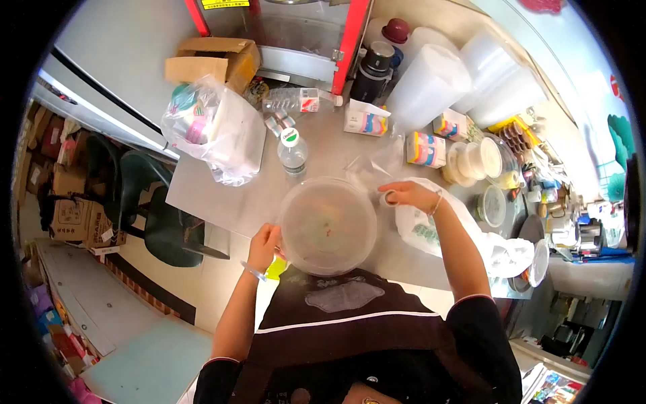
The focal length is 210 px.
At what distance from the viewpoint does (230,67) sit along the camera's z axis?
34.7 cm

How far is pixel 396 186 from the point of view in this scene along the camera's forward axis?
18.15 inches

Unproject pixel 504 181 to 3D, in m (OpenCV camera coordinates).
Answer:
(0.744, -0.097, 0.615)

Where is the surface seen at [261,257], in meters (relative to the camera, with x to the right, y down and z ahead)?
(-0.134, 0.111, 0.412)

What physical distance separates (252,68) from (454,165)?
25.13 inches

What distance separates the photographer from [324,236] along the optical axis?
0.47 metres

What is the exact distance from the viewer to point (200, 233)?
776 mm

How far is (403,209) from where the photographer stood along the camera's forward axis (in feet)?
1.64

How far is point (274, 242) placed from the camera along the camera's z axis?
17.33 inches

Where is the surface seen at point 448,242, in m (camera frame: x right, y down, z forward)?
(0.248, 0.076, 0.360)

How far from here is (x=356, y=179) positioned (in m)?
0.57

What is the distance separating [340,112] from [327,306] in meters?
0.53

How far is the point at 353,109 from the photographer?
0.51 metres

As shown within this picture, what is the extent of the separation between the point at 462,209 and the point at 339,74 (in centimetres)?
50.6

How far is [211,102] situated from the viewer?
1.350ft
